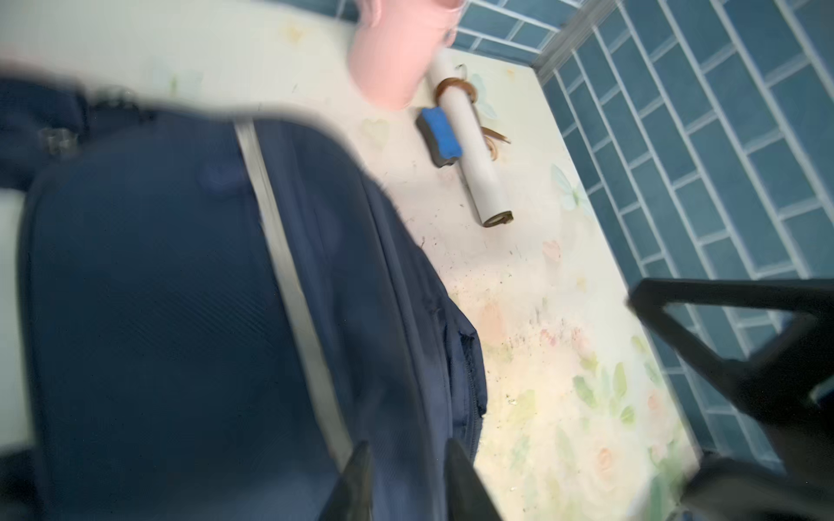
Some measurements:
**Question:** Image-frame direction for moving the bag at [198, 331] into line with the gripper: left or right?
**Answer:** right

**Question:** Considering only the image, should the grey reflective strip at [270, 214] be slid left or right to align with the gripper?
**Answer:** right

**Question:** Considering only the vertical axis of the image, is the bag at [198, 331] down or up from the grey reflective strip at [270, 214]?
**Answer:** down

